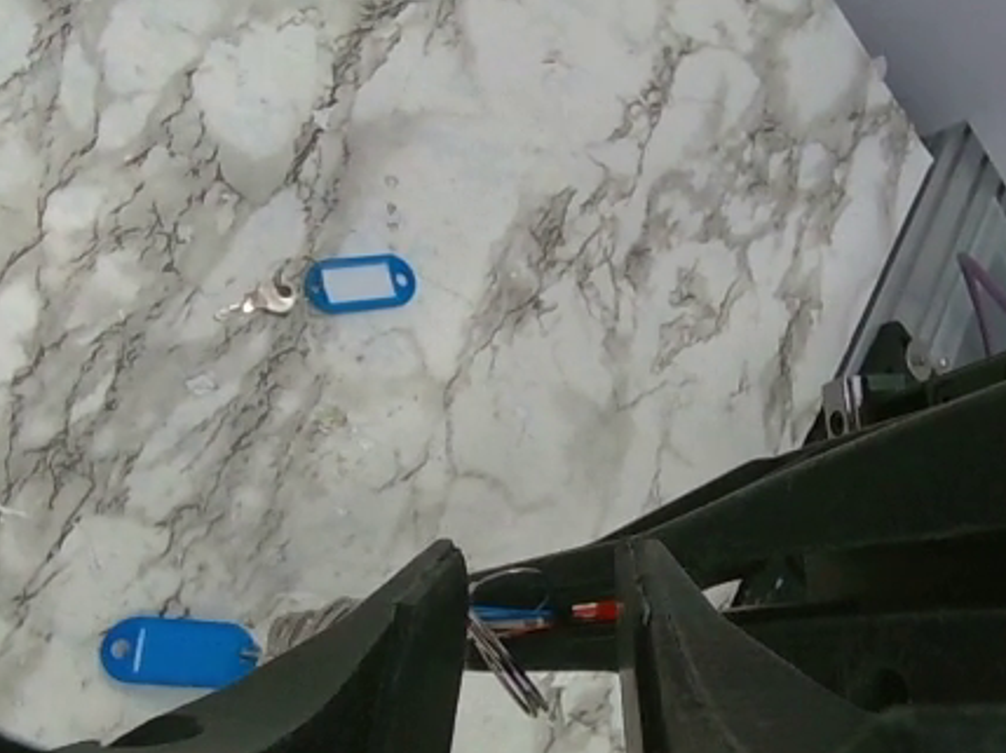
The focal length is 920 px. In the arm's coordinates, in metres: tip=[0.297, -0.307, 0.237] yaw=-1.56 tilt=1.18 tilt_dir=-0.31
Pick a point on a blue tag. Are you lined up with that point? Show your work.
Blue tag: at (146, 648)
Going straight down, the gripper lands at: (173, 597)
Error right in the image ≈ -0.009 m
Error up in the image ≈ -0.018 m
Image right, in the arm's axes = (cos(yaw), sin(yaw)) = (cos(-1.56), sin(-1.56)) = (0.011, -1.000)
Image up, in the arm's axes = (-sin(yaw), cos(yaw)) = (1.000, 0.011)
Move = error right * image right + error up * image up = -0.009 * (0.011, -1.000) + (-0.018) * (1.000, 0.011) = (-0.018, 0.009) m
Target = tip + move = (0.297, -0.307) + (-0.018, 0.009) = (0.279, -0.298) m
Distance to move = sqrt((-0.018)^2 + 0.009^2) = 0.02012 m
Lined up (within 0.02 m)? 0.02012 >= 0.02, so no
